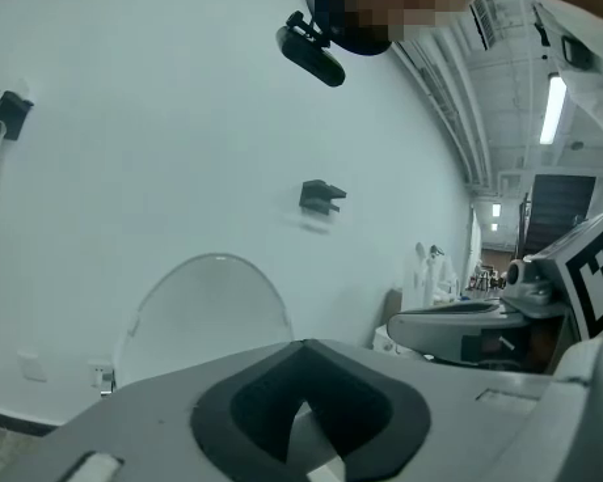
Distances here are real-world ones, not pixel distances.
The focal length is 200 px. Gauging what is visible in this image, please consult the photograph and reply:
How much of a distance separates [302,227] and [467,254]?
4438 mm

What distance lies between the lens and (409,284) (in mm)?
827

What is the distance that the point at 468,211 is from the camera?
3344 mm

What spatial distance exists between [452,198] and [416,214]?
148.1cm

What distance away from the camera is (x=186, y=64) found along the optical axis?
43.5cm

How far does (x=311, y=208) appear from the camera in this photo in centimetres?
79.9

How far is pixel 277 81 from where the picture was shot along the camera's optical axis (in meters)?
0.640

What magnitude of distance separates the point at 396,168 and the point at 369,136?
353 mm

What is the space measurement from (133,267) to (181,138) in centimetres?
39.1

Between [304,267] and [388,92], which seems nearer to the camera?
[304,267]

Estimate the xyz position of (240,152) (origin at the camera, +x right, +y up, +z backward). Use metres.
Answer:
(-0.197, 0.289, -0.593)

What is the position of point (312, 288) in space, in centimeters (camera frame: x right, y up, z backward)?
(4.9, -20.8, -84.7)

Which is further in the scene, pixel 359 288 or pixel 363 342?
pixel 363 342

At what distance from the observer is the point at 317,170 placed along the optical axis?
2.639 feet

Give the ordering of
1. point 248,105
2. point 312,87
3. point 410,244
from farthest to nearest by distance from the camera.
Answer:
point 410,244
point 312,87
point 248,105

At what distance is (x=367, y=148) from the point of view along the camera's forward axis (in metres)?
1.013

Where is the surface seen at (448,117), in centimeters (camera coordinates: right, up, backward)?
(174.2, 143.2, -178.6)

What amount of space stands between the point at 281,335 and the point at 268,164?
54.6cm

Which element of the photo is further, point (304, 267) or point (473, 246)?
point (473, 246)

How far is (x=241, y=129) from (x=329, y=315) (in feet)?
2.893

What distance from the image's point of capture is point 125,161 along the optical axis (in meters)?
0.391

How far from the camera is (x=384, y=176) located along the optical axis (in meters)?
1.138

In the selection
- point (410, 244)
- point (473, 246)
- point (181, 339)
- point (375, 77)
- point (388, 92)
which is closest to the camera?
point (181, 339)
